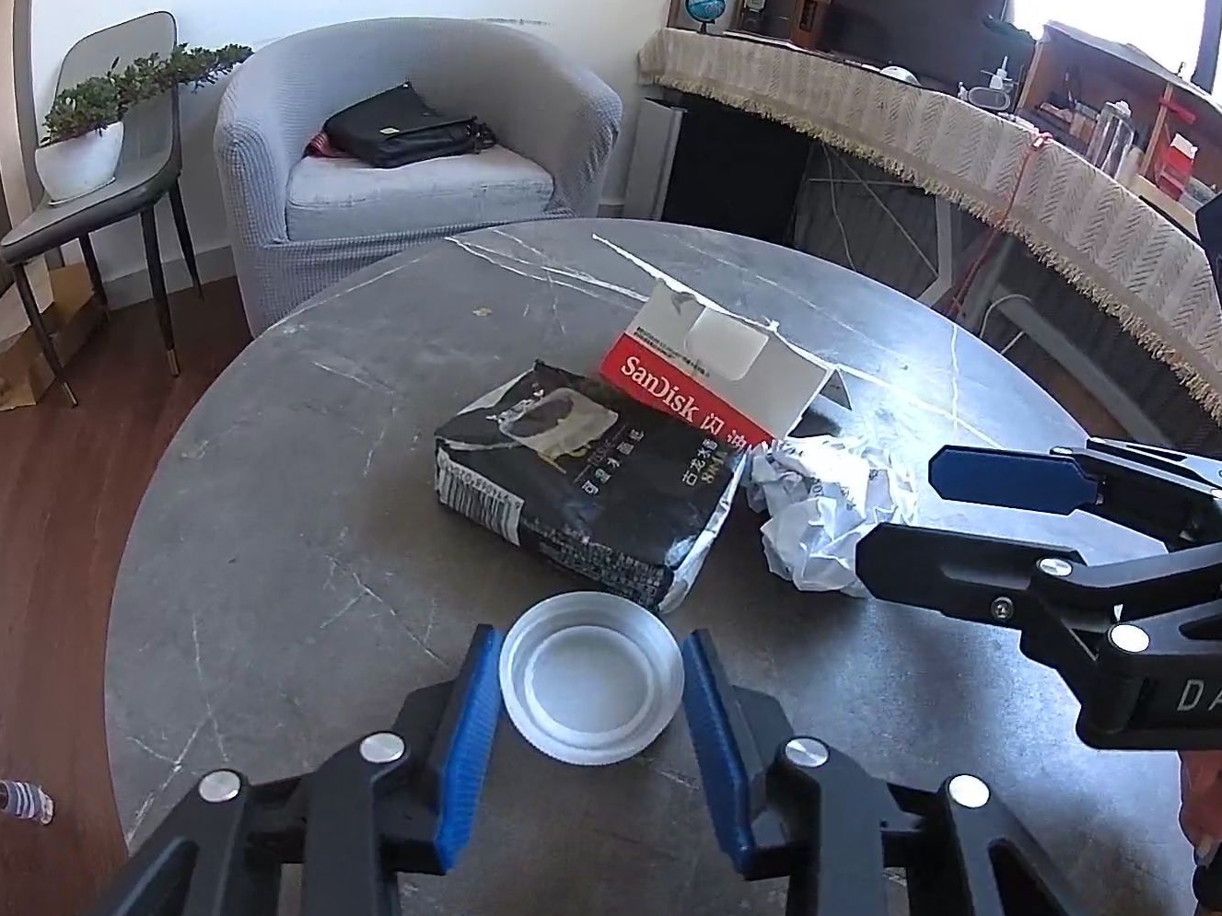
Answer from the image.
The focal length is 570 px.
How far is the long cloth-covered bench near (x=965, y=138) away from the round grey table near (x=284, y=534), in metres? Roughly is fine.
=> 1.02
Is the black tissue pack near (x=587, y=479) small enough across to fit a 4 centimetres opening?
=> No
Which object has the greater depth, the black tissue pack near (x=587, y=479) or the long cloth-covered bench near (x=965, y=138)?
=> long cloth-covered bench
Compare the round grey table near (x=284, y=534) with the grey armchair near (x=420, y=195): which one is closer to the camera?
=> round grey table
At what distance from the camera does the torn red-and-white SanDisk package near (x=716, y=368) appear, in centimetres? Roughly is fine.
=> 19
